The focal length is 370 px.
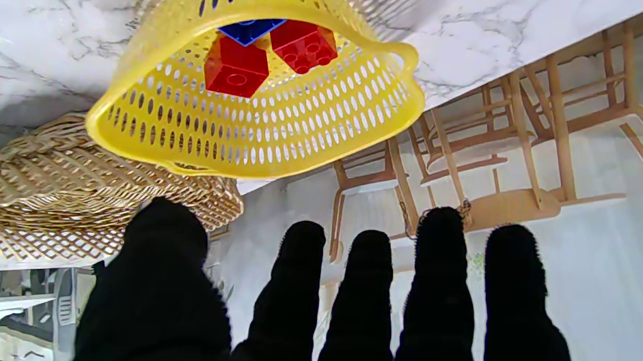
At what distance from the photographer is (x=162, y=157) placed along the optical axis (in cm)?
25.1

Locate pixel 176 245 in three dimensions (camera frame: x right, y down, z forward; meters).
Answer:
(-0.028, 0.012, 0.073)

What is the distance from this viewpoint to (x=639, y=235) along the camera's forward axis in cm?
52.5

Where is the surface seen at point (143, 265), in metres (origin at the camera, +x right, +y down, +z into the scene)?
(-0.032, 0.015, 0.069)

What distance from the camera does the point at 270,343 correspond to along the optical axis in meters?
0.112

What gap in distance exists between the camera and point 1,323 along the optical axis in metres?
2.363

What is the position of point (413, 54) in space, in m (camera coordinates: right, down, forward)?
(0.044, -0.060, 0.178)

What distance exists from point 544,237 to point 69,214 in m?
0.694

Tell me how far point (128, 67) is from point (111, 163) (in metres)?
0.132

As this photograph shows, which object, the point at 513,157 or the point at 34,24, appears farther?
the point at 513,157

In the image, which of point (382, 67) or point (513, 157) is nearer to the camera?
point (382, 67)

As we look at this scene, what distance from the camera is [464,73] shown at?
13.09 inches

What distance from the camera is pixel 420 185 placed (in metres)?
0.691

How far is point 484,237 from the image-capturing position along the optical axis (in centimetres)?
62.9

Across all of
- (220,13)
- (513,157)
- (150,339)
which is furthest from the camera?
(513,157)

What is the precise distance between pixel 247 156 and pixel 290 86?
0.064 metres

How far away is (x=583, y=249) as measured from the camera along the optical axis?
1.822ft

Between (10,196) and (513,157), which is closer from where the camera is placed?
(10,196)

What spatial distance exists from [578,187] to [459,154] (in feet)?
0.638

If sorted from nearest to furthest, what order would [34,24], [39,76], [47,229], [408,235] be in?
1. [34,24]
2. [39,76]
3. [47,229]
4. [408,235]

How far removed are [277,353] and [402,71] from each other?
14.6 cm

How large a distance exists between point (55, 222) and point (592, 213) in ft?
2.499

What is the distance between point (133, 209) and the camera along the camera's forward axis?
1.684 ft
